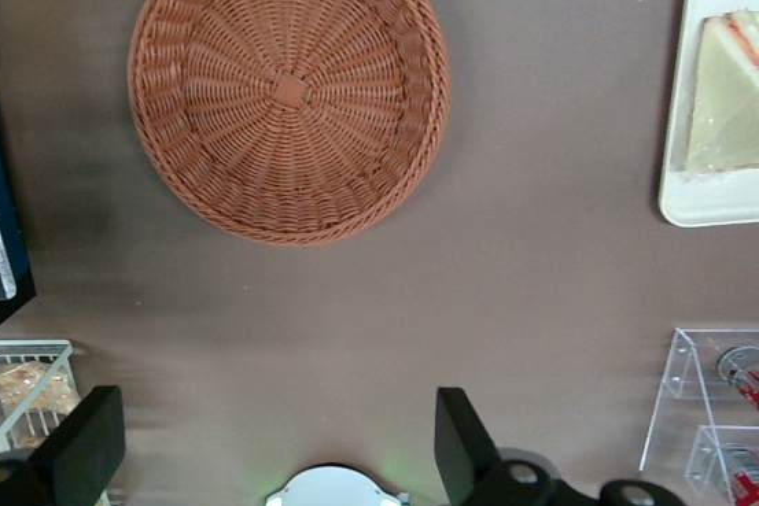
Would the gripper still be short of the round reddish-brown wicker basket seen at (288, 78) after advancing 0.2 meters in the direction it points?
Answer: Yes.
